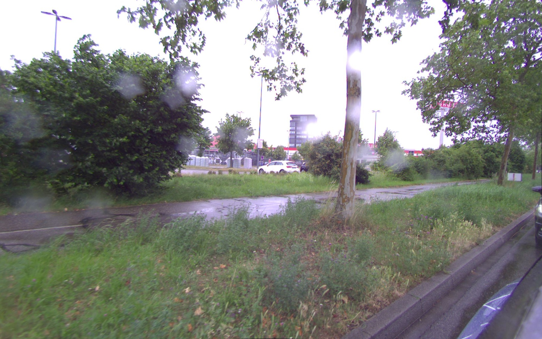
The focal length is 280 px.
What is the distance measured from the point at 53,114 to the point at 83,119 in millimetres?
743

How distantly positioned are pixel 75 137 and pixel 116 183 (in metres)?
1.66

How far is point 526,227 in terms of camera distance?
6.92 m

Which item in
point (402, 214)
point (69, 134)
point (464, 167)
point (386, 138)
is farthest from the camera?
point (386, 138)

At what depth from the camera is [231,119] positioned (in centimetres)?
3789

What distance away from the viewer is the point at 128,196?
9363 millimetres

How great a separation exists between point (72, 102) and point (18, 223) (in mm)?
3236

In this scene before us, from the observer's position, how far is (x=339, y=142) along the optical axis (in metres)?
19.1

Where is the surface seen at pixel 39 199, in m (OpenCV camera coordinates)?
(-6.61, 0.91, 8.12)

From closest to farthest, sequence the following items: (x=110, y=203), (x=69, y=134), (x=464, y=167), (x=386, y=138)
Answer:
(x=110, y=203) → (x=69, y=134) → (x=464, y=167) → (x=386, y=138)

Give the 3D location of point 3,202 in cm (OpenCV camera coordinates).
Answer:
(-698, 91, 741)

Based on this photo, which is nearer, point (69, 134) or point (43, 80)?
point (43, 80)

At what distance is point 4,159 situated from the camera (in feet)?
23.4

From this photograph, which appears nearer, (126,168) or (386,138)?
(126,168)

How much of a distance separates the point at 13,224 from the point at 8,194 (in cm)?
277

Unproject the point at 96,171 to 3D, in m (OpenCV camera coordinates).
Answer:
(-5.11, 0.15, 8.41)

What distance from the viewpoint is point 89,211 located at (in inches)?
288

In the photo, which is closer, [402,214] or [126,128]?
[402,214]

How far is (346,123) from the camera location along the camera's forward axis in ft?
17.8

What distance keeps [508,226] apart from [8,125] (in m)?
12.5

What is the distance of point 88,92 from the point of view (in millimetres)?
7718

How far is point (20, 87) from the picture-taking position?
815 cm

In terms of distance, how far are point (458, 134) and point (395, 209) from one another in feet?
49.3
